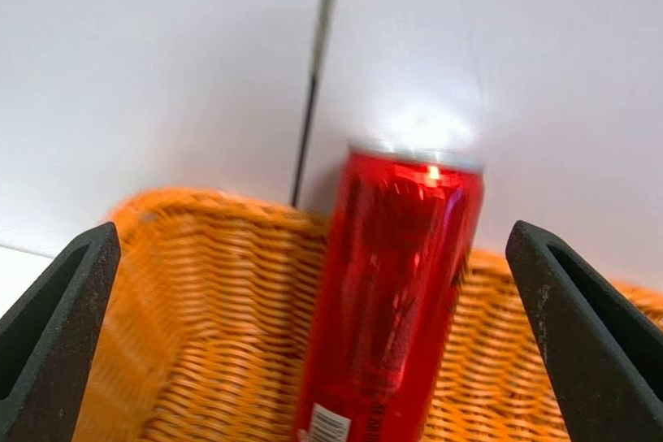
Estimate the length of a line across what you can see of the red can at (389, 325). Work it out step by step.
Physical size ≈ 5.4 cm
Endpoints: (315, 310), (446, 338)
Apparent size = √((446 − 315)² + (338 − 310)²) = 134 px
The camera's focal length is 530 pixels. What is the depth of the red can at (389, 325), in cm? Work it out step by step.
Distance = focal length × physical size / apparent size = 530 × 5.4 / 134 = 21.4 cm
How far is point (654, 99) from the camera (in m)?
0.20
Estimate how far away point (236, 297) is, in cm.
29.7
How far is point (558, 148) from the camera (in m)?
0.22
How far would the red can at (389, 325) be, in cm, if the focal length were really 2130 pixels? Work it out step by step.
Distance = focal length × physical size / apparent size = 2130 × 5.4 / 134 = 85.8 cm
